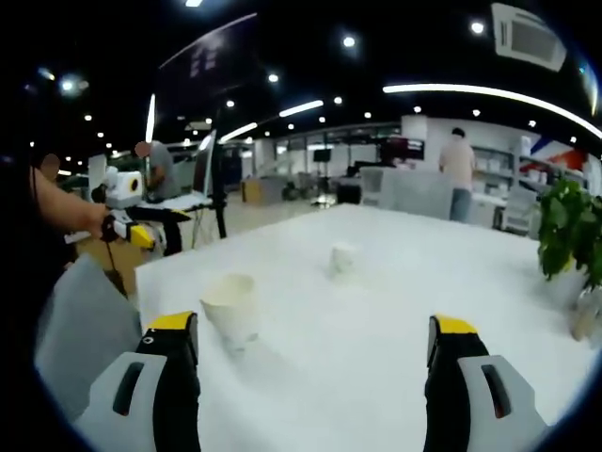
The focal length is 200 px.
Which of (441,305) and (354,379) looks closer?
(354,379)

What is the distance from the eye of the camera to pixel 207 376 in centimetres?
18.3

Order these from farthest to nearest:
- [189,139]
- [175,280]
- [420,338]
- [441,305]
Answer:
[189,139] → [175,280] → [441,305] → [420,338]

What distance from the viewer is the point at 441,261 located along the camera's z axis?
0.474 m

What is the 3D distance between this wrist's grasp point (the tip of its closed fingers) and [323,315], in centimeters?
21.2

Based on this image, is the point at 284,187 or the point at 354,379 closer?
the point at 354,379

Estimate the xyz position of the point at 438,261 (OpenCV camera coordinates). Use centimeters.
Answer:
(36.6, 9.2, 47.9)

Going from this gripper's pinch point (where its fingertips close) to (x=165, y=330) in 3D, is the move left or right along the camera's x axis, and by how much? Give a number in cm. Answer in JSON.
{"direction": "left", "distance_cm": 7.9}

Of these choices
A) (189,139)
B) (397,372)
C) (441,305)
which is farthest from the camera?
(189,139)

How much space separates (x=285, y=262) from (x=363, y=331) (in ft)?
0.971

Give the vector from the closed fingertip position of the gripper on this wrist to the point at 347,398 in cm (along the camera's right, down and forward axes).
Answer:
(3.1, 14.0, 3.7)

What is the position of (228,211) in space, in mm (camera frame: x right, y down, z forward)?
(-2182, -470, 4966)

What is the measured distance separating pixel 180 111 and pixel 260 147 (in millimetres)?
2726

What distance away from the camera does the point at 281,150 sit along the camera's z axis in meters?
5.644

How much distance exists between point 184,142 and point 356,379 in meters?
7.095

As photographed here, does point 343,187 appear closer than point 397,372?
No

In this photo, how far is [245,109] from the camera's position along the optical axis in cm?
436.1

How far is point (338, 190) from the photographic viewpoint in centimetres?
490.7

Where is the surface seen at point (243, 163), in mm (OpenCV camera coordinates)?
(-2058, -2013, 5637)

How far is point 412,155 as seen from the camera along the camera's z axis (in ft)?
8.661

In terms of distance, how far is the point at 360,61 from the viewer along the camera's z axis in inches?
93.06

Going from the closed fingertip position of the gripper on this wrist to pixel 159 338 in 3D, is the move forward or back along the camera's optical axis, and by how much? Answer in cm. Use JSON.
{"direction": "back", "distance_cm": 6.8}

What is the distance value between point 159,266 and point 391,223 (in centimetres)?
91.3

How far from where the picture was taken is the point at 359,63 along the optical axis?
2431mm

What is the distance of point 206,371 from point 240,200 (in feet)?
20.016

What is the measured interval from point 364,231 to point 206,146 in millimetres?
694

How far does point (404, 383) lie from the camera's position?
0.558ft
